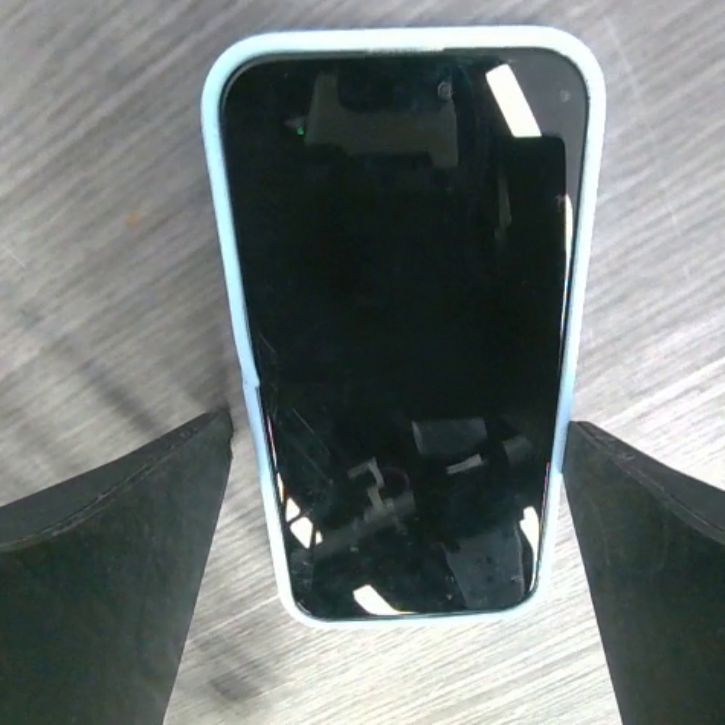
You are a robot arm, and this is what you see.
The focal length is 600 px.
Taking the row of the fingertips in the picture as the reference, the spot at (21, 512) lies below it.
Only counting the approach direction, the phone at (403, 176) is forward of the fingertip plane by 22mm.
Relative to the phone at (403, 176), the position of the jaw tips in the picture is lower.
